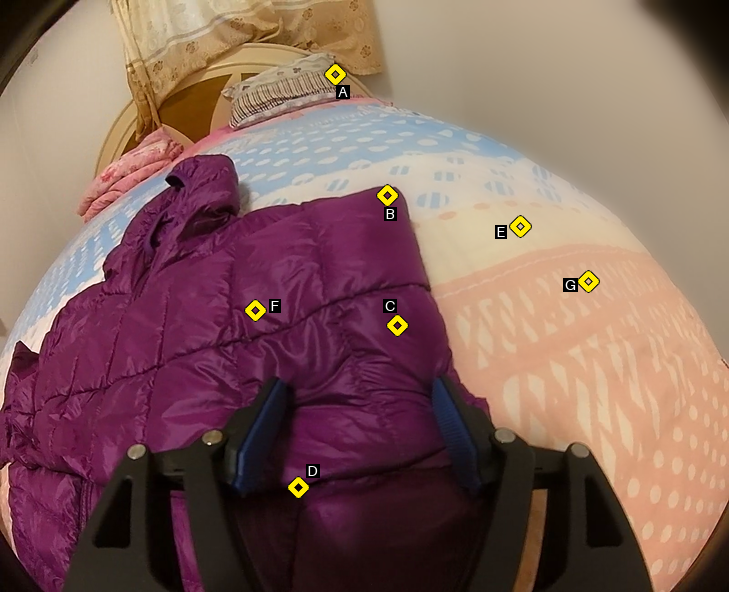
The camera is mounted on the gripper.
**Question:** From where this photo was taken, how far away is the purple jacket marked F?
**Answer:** 0.141 meters.

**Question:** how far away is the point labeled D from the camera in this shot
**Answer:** 0.087 meters.

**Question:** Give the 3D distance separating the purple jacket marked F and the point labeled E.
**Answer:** 0.193 meters.

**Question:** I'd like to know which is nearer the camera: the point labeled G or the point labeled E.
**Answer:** The point labeled G.

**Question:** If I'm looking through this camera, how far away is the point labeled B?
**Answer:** 0.185 meters.

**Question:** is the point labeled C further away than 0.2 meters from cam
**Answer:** No.

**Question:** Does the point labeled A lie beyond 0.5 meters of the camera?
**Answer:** Yes.

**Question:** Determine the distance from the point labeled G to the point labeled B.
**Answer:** 0.152 meters.

